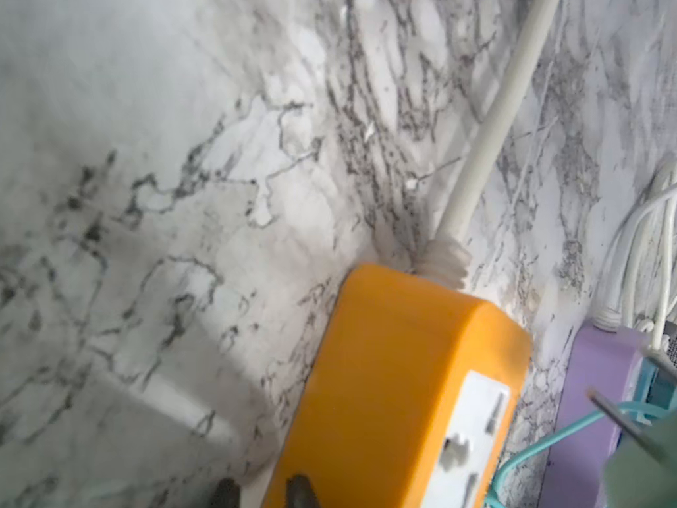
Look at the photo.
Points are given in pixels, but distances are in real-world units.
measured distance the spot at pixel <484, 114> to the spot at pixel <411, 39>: 4.5 centimetres
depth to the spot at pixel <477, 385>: 10.2 centimetres
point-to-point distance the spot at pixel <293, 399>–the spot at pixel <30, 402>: 5.6 centimetres
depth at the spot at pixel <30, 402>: 5.4 centimetres
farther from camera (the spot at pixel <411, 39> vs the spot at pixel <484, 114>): the spot at pixel <484, 114>
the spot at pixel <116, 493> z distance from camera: 6.8 centimetres
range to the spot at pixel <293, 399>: 9.9 centimetres
